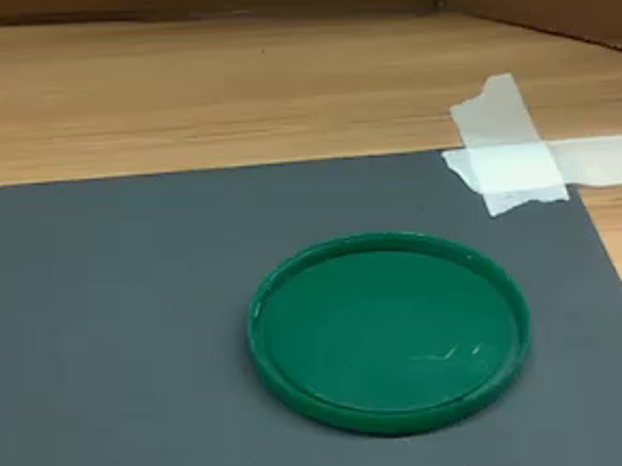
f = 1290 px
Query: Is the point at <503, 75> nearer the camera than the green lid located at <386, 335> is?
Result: no
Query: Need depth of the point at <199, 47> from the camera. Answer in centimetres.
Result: The camera is 57.4 cm from the point at <199, 47>.
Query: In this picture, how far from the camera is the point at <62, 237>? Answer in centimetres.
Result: The camera is 45.8 cm from the point at <62, 237>.
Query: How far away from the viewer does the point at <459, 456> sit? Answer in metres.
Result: I'd estimate 0.366 m.
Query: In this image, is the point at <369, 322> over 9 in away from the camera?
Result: yes
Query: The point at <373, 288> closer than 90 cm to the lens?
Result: yes
